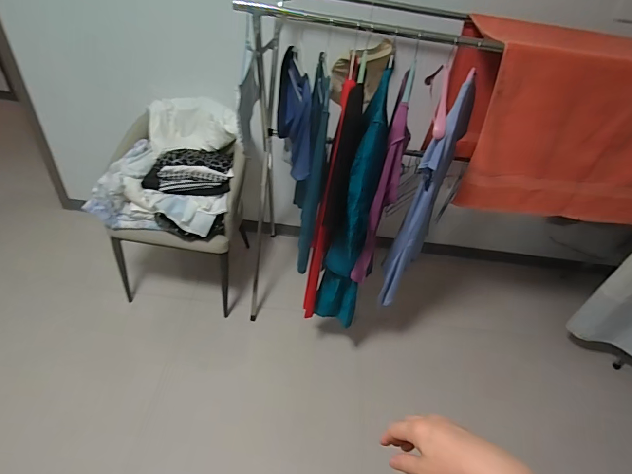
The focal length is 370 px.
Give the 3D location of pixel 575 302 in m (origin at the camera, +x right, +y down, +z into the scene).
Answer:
(1.271, 0.324, 1.793)

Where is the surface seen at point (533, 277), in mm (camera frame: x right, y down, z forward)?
(1093, 204, 1834)

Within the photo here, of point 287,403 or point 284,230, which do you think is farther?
point 284,230

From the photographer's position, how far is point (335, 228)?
118.7cm

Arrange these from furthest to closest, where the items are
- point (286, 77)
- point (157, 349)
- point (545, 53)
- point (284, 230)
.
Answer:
point (284, 230), point (157, 349), point (286, 77), point (545, 53)

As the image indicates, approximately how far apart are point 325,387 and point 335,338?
0.222 m

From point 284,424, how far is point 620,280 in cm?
151.5

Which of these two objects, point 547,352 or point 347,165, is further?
point 547,352

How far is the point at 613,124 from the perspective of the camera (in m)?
1.103

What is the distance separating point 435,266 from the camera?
1.904 meters

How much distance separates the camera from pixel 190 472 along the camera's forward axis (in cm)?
145.2

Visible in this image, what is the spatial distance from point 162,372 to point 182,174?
31.80 inches

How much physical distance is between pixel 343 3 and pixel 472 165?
72.7 centimetres

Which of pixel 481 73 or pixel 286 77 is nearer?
pixel 286 77

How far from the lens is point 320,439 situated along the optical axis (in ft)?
5.236

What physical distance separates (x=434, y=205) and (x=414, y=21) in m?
0.685

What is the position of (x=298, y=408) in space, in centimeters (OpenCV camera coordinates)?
(-7.8, 77.7, 165.5)

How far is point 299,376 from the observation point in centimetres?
170.1

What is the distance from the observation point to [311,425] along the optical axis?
161.9 cm

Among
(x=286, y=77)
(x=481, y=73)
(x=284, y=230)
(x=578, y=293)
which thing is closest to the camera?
(x=286, y=77)

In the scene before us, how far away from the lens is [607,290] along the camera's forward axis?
58.58 inches

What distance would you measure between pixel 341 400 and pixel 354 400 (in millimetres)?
59

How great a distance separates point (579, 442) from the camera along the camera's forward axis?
5.849 ft
